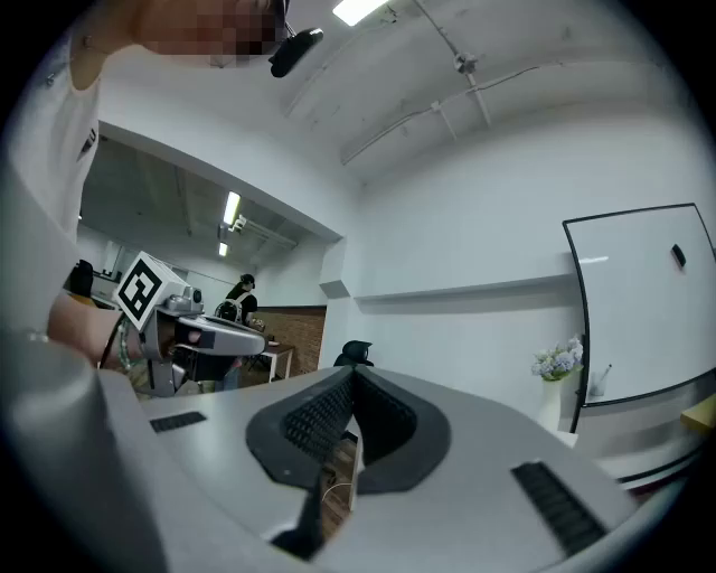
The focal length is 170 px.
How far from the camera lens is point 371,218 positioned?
80.00 inches

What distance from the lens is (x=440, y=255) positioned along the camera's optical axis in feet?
4.135

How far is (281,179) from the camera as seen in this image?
150.5 centimetres

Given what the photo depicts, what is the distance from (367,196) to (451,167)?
1.204 meters

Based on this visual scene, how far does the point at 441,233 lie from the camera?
1.301m

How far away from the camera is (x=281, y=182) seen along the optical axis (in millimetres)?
1504

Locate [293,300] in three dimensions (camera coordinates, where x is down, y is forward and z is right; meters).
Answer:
(0.300, 3.071, -1.199)

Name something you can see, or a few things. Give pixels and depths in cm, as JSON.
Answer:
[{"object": "brick wall", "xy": [293, 330], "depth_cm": 307.3}]

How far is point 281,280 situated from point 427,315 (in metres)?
3.495

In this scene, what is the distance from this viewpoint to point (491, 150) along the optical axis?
1082 millimetres

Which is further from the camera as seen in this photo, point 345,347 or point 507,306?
point 345,347

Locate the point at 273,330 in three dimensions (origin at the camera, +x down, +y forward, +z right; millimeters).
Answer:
(1122, 3792, -2033)

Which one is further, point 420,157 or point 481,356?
point 420,157

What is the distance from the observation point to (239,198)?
266.0cm

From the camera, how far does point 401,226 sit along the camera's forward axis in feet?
5.397

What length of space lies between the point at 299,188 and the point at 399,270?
4.522ft

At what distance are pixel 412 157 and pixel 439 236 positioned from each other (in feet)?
4.513
